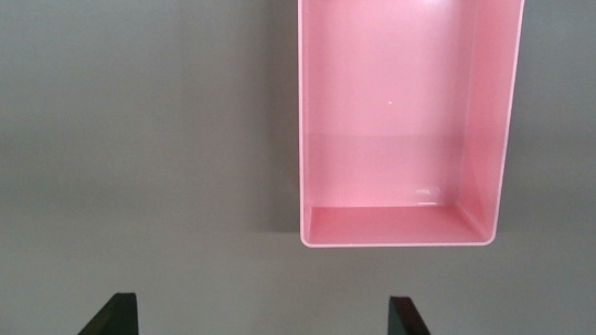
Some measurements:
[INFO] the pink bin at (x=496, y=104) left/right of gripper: right
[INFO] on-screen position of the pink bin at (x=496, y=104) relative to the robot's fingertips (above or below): above
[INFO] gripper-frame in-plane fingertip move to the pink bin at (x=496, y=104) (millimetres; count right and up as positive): (252, 72)
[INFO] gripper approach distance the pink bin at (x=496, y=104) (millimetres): 349
